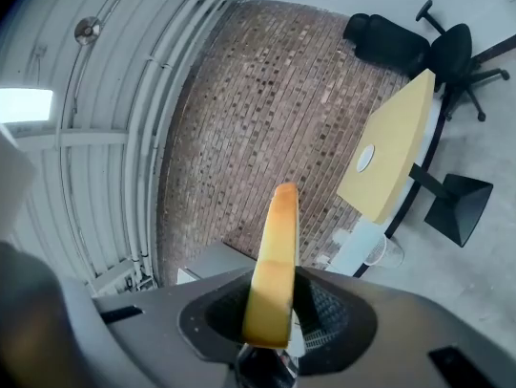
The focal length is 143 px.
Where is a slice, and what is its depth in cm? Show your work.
Pixel: (272, 265)
Edges: (256, 262), (295, 267)
Span in the image = sqrt((295 - 256)^2 + (267 - 262)^2) = 39 px
Physical span: about 2.7 cm
Depth = focal length * physical span / span in the image = 143 * 2.7 / 39 = 9.9 cm
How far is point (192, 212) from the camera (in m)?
1.579
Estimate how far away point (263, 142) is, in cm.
122.0
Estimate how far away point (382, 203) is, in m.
0.410
